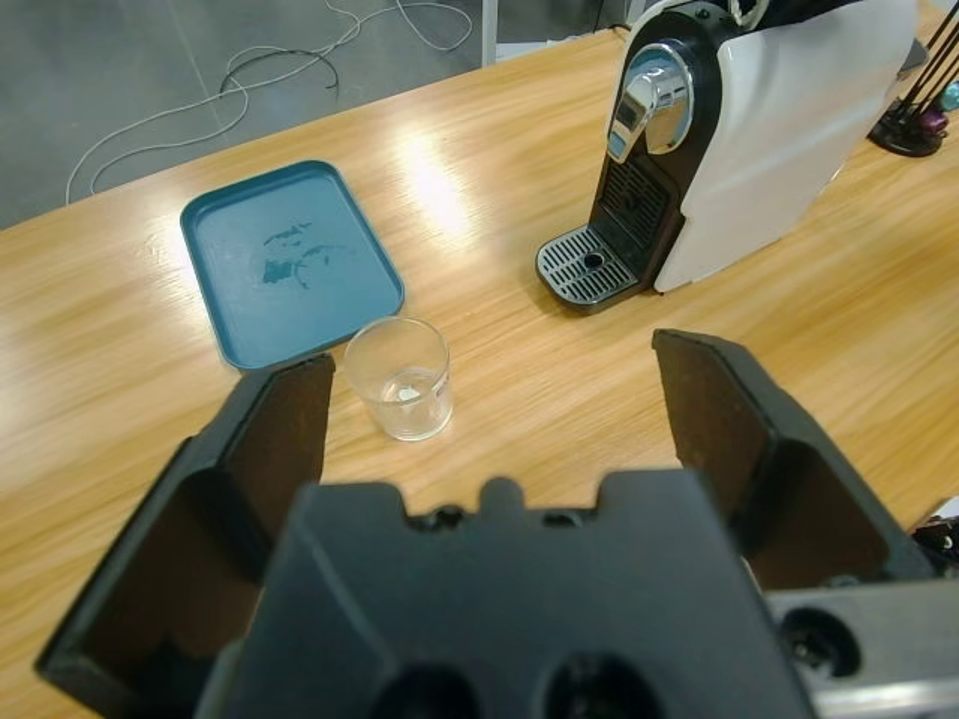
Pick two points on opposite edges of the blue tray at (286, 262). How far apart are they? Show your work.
Actual size ≈ 17.4 cm
Opposite edges: (201, 293), (374, 234)
Size in pixels = √((374 - 201)² + (293 - 234)²) = 183 px
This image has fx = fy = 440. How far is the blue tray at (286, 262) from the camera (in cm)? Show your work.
Distance from the camera = focal length · actual size / size in pixels = 440 · 17.4 / 183 = 41.8 cm
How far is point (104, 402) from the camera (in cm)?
38.1
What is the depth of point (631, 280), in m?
0.412
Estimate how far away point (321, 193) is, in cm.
48.7
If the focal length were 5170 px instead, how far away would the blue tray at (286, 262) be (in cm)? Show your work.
Distance from the camera = focal length · actual size / size in pixels = 5170 · 17.4 / 183 = 491.6 cm
